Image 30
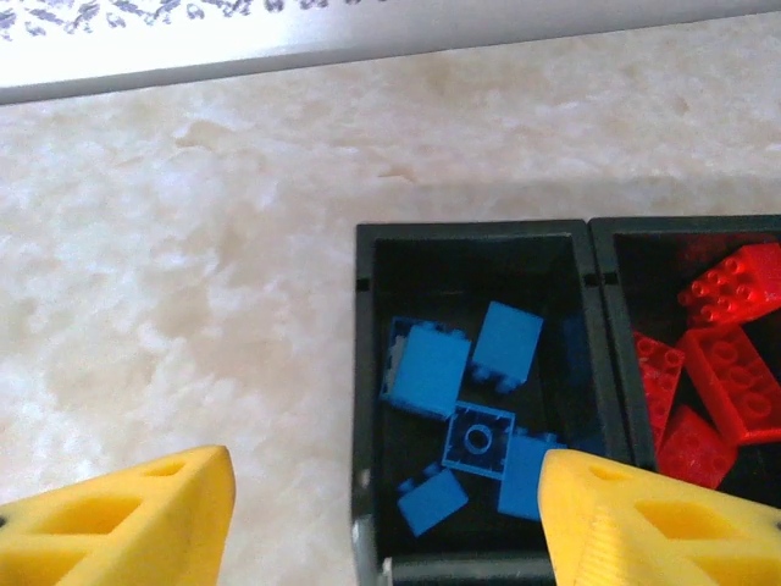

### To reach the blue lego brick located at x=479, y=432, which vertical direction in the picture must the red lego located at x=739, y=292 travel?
Down

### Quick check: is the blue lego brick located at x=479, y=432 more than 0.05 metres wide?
Nope

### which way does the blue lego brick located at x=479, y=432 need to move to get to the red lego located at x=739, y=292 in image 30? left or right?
Right

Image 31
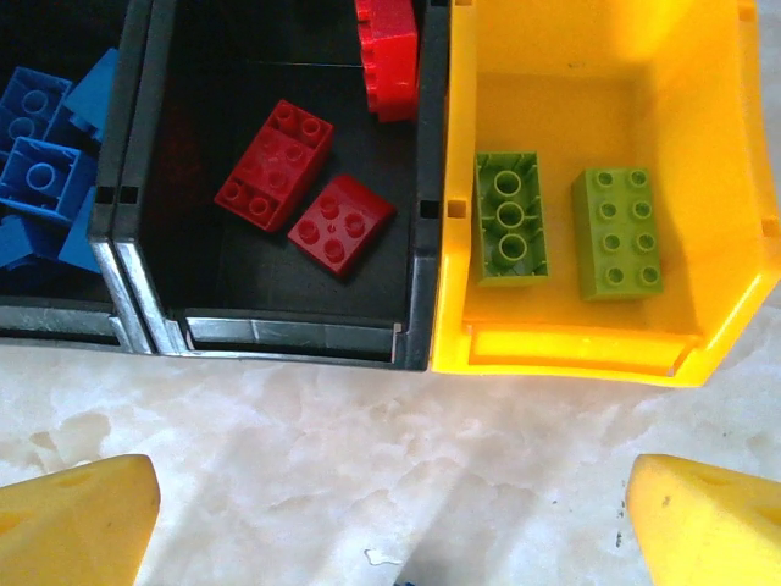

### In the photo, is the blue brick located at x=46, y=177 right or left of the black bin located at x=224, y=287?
Left

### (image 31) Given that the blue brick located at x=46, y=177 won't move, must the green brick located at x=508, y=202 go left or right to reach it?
Left

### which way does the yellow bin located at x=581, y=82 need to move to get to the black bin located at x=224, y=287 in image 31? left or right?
Left

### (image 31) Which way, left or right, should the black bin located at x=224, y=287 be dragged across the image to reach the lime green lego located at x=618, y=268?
Right

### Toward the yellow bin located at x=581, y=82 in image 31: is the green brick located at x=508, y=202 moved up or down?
Up

